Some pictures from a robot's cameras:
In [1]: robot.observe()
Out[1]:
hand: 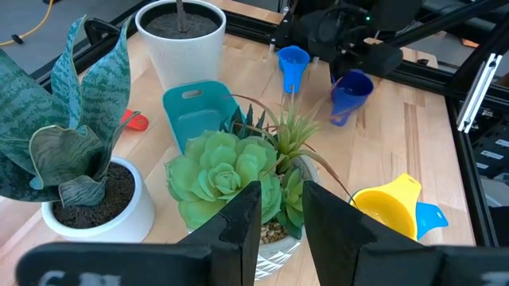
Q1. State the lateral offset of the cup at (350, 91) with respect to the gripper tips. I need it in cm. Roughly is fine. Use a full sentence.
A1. To line the gripper up with the cup at (350, 91), it needs to move 16cm to the right.

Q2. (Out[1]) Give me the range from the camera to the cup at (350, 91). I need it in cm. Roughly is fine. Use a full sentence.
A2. The picture puts the cup at (350, 91) at a depth of 47cm.

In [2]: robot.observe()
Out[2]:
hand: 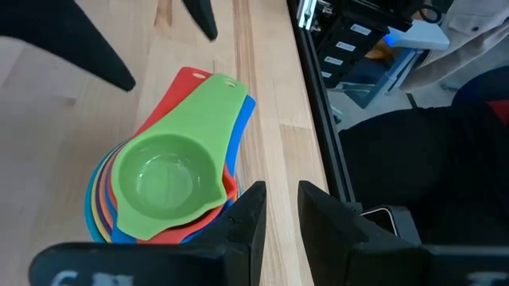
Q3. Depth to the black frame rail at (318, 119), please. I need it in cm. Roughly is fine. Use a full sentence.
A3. Seen from the camera, the black frame rail at (318, 119) lies at a depth of 32cm.

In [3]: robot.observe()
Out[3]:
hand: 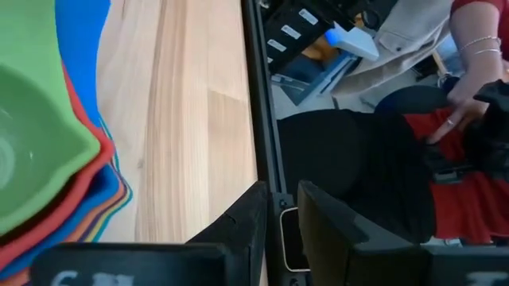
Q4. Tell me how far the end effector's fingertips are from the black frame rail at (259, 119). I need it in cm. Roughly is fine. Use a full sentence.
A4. Measured at the fingertips, my distance to the black frame rail at (259, 119) is 15cm.

